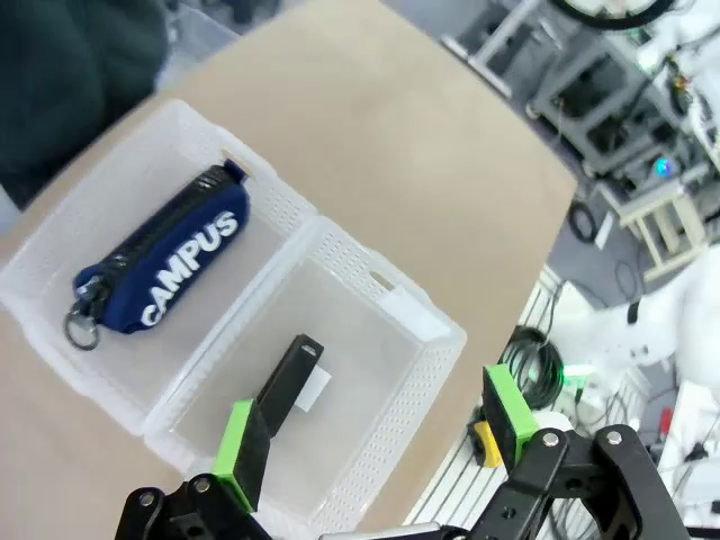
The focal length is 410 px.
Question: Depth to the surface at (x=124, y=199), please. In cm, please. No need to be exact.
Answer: 42 cm

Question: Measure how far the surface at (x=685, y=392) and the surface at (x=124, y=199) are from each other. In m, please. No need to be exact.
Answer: 1.16 m

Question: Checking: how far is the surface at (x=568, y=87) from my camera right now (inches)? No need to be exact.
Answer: 77 in

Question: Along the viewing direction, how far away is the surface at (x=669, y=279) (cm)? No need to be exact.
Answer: 225 cm

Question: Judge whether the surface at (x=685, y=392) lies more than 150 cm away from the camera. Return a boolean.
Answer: false

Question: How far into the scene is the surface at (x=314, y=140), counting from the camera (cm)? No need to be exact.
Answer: 53 cm

